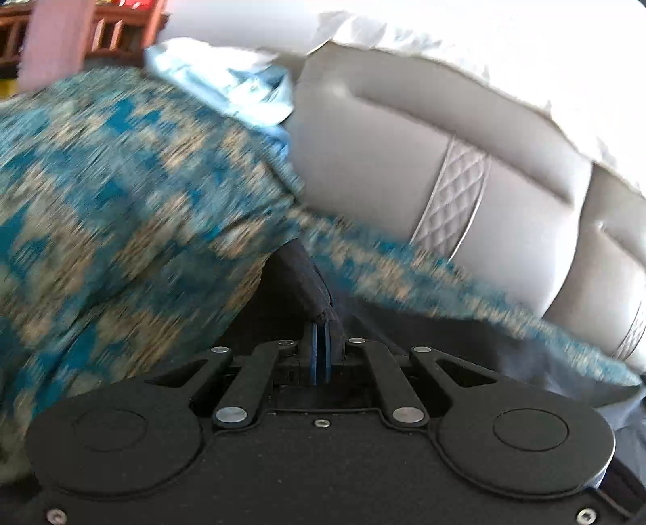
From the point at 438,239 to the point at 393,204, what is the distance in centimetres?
10.1

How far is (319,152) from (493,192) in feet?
1.089

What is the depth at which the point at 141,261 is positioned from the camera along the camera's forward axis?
0.842 feet

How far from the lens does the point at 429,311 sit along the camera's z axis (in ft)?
1.173

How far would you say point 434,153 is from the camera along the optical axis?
0.489 metres

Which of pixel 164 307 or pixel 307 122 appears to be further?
pixel 307 122

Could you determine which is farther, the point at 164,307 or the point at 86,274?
the point at 164,307

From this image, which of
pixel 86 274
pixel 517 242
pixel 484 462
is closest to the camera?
pixel 484 462

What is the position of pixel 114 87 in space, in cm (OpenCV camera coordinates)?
(-25.2, -20.4, 25.9)

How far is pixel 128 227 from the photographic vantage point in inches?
9.41

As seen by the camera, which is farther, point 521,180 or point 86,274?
point 521,180

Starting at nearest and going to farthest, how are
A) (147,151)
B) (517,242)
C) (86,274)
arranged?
1. (86,274)
2. (147,151)
3. (517,242)

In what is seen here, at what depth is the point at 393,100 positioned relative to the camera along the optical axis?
0.513 m

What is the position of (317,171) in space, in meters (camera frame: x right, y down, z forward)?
(-0.006, -0.153, 0.533)

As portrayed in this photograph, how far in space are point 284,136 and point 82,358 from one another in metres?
0.487

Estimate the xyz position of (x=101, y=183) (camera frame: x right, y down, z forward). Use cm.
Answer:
(-20.1, -6.5, 21.5)

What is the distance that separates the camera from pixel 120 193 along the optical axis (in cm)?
23.3

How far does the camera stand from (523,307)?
509 millimetres

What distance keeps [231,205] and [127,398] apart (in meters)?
0.355

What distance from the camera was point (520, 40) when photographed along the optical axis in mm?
524

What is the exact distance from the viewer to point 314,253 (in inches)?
15.68

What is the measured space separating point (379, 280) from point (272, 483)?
0.361 metres
